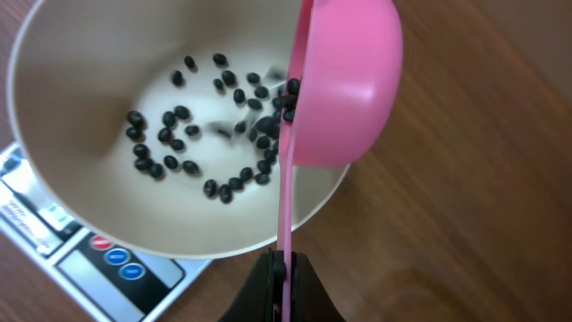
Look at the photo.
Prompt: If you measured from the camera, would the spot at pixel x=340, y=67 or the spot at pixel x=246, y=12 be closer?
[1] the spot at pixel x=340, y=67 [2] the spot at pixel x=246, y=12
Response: [1]

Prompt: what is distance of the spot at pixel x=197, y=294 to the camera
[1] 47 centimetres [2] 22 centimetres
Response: [2]

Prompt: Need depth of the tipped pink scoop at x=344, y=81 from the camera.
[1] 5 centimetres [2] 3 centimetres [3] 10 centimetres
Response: [3]

